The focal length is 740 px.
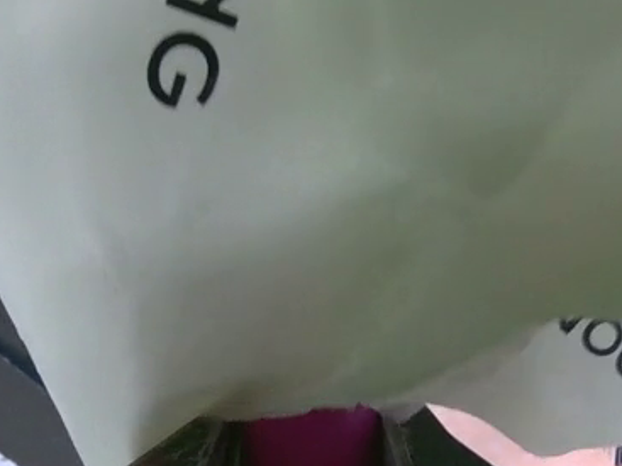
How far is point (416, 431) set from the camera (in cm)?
10.2

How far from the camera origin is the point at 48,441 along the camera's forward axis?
1.294 ft

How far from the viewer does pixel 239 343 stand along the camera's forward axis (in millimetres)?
119

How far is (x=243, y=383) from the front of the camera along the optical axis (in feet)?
0.40

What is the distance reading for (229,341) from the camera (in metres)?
0.12

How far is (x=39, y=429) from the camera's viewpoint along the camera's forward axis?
387mm

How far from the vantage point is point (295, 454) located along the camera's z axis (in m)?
0.11
